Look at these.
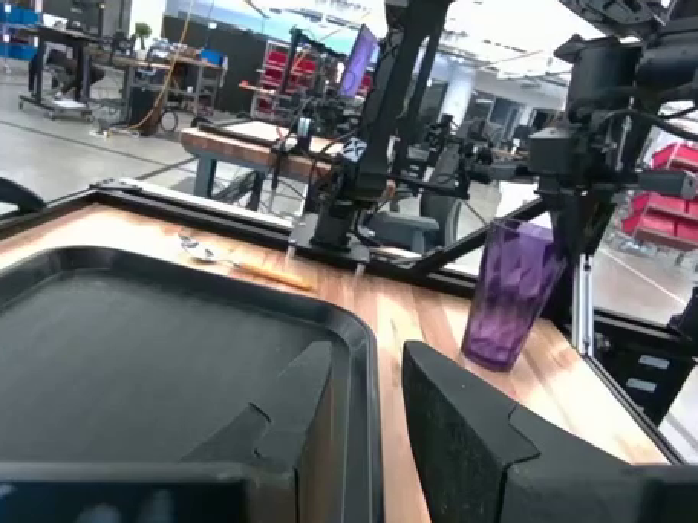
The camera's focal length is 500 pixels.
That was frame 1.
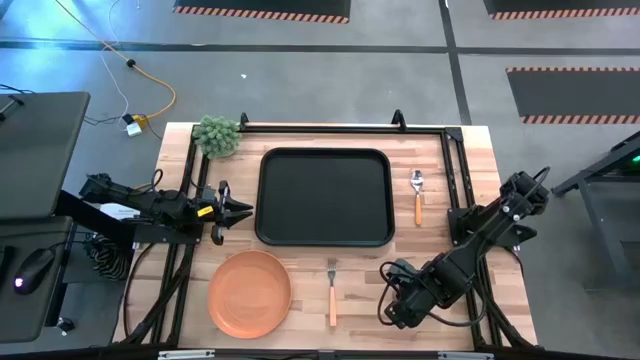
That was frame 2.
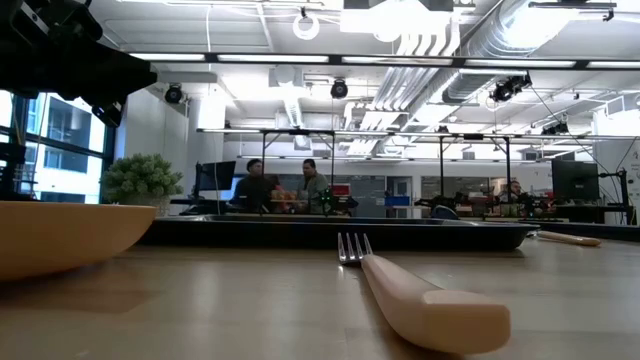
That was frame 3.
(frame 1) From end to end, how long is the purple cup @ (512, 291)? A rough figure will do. 17 cm
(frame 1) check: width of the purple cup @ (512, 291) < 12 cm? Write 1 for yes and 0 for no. 1
